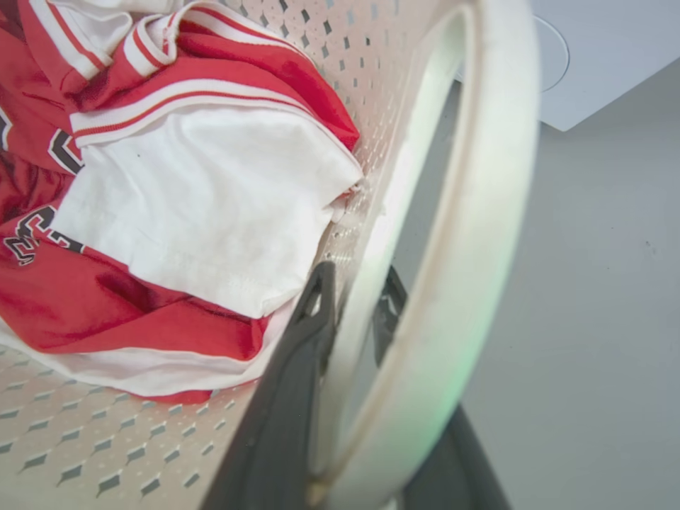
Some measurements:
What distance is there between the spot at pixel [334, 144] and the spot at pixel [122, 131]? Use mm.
122 mm
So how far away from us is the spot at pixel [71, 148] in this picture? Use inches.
8.0 in
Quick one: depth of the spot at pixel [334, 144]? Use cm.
20.8 cm
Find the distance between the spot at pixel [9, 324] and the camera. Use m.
0.187 m
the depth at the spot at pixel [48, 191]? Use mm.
209 mm
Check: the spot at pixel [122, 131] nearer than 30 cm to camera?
yes
